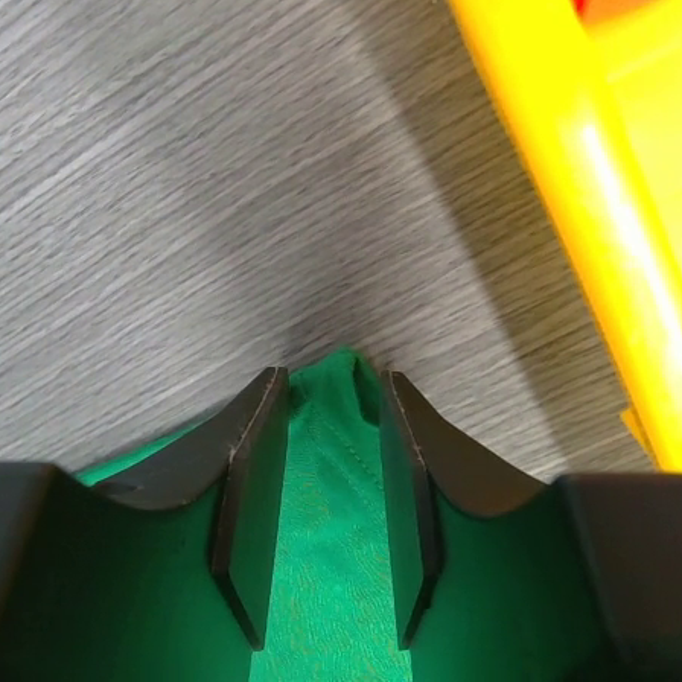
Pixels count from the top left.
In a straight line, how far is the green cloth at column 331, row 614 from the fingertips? ~3.0 inches.
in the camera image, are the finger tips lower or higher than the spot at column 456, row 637 Higher.
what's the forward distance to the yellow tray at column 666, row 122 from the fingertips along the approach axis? ~1.3 inches.
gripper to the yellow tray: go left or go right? Right.
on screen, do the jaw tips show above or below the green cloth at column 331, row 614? Above.
